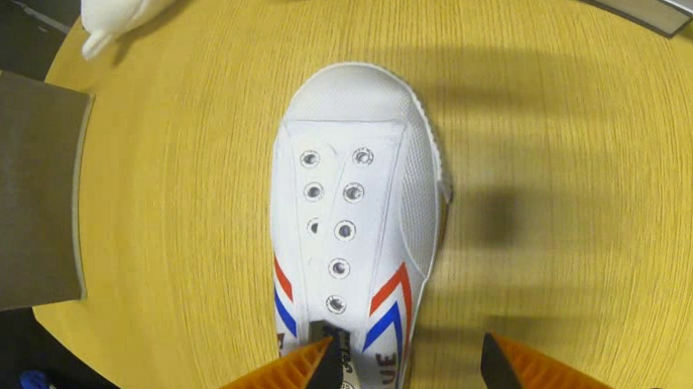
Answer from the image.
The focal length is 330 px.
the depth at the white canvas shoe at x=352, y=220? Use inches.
It's roughly 5.7in from the lens.

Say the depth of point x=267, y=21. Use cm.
About 23.7cm.

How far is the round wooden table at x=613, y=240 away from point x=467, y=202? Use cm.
Estimated: 9.9cm.

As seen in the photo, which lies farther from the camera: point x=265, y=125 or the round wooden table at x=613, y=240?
Point x=265, y=125, by depth.

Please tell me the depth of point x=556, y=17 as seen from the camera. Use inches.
It's roughly 6.7in from the lens.

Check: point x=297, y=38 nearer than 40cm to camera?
Yep

